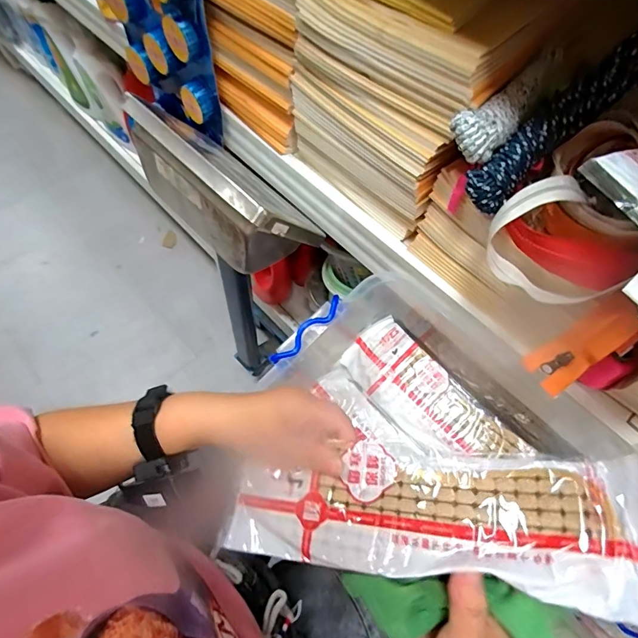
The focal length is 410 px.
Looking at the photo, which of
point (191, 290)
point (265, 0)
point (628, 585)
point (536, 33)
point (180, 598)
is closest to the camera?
point (628, 585)

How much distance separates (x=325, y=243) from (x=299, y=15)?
279 millimetres

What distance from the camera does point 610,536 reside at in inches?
9.54

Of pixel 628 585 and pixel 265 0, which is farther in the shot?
pixel 265 0

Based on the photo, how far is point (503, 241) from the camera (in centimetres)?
35.6

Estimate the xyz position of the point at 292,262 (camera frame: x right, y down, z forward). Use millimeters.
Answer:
(-55, -117, 850)

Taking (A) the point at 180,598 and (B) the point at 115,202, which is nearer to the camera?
(A) the point at 180,598

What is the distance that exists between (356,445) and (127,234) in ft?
3.752

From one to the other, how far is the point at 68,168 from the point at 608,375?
1612 millimetres

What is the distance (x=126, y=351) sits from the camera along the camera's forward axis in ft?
3.573

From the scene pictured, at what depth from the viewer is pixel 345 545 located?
307 mm

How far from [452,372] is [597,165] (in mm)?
327

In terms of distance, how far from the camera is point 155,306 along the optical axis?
45.75 inches

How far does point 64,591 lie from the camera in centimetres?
21.0

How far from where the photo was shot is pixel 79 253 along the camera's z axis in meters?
1.192

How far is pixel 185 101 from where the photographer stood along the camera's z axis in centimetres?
54.2

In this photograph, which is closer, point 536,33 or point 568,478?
point 568,478

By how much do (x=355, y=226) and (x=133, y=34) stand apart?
16.27 inches

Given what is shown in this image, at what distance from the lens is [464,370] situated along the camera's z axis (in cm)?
53.9

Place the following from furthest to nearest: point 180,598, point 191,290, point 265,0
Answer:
1. point 191,290
2. point 265,0
3. point 180,598

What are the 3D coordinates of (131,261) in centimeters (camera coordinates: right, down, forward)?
(-56.5, -17.3, 121.7)

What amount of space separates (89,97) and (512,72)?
1.240 meters

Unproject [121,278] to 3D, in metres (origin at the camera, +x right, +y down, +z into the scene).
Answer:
(-0.586, -0.120, 1.195)
